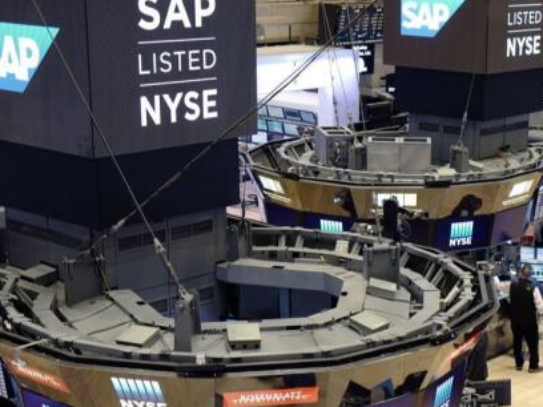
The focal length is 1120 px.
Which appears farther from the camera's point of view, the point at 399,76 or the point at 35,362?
the point at 399,76

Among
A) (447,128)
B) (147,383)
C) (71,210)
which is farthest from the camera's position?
(447,128)

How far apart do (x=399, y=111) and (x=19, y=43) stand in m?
10.3

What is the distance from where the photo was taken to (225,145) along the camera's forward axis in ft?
39.7

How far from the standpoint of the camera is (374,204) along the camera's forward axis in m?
17.1

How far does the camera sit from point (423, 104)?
19151mm

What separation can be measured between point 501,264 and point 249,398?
10.3m

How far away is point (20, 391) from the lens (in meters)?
10.2

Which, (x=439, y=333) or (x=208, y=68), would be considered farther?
(x=208, y=68)

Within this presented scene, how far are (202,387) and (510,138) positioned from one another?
11712 millimetres

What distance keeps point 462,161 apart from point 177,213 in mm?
7323

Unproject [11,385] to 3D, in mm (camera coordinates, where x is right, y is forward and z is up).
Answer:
(-2480, 11188, -1763)

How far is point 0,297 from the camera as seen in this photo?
10.7 meters

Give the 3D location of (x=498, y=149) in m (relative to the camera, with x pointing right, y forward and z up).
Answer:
(3.93, 19.19, 0.95)

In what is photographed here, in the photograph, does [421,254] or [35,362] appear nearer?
[35,362]

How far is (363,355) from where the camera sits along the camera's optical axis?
9.29 metres

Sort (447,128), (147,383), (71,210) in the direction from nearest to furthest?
1. (147,383)
2. (71,210)
3. (447,128)

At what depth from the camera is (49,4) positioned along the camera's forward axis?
10.9 m

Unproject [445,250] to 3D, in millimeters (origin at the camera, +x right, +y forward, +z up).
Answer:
(2773, 17726, -749)

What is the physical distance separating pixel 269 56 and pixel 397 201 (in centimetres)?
989

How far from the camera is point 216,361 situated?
29.7 feet

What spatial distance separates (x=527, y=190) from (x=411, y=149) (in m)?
2.02

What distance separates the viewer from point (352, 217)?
17.4 metres
